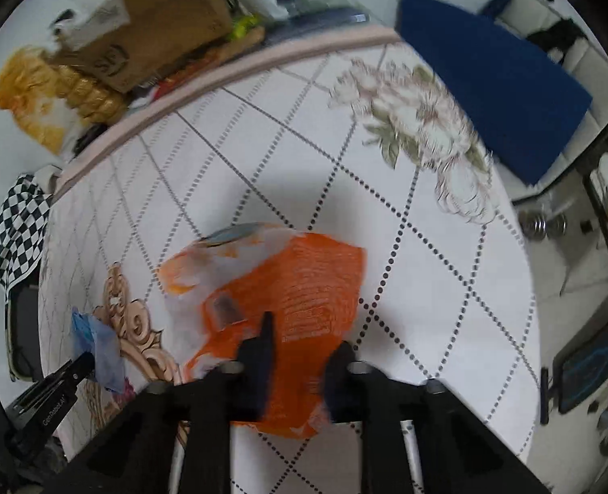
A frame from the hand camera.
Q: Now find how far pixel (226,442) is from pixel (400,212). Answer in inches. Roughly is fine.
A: 6in
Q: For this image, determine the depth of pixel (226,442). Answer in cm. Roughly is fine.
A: 4cm
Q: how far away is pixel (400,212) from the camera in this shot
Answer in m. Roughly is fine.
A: 0.15m
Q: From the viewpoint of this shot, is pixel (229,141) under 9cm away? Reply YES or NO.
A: NO
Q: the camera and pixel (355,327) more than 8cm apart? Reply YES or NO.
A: YES
